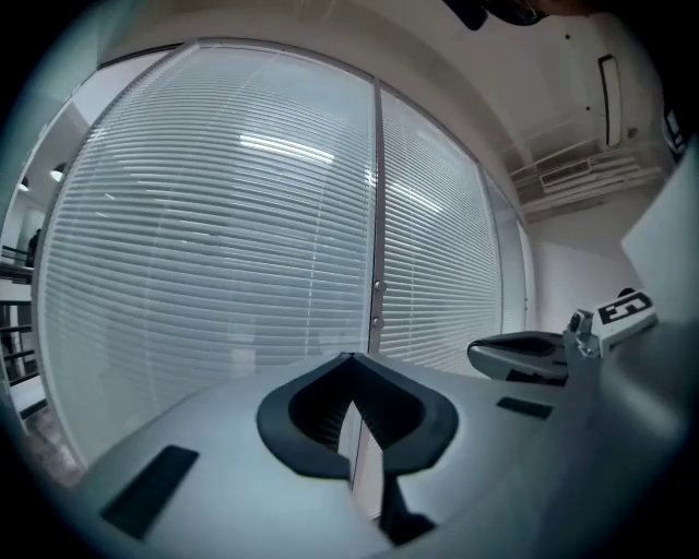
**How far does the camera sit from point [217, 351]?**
It's roughly 31.7 centimeters from the lens.

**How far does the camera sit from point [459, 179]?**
It's roughly 73.1 centimeters from the lens.

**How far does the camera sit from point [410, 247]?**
It's roughly 55.2 centimeters from the lens.

